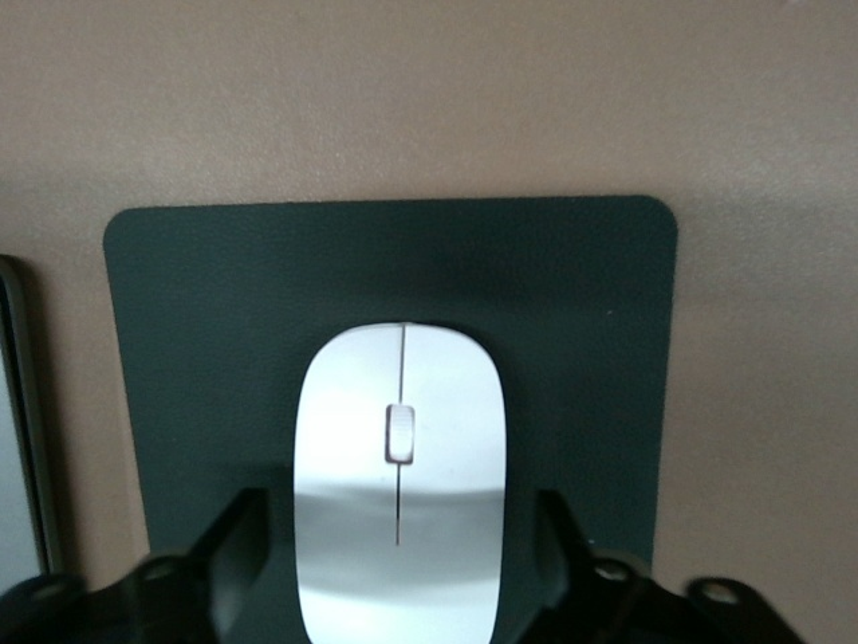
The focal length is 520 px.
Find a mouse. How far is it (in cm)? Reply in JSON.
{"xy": [400, 463], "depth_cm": 14.0}
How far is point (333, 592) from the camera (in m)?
0.15
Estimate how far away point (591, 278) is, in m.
0.15
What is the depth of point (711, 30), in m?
0.14
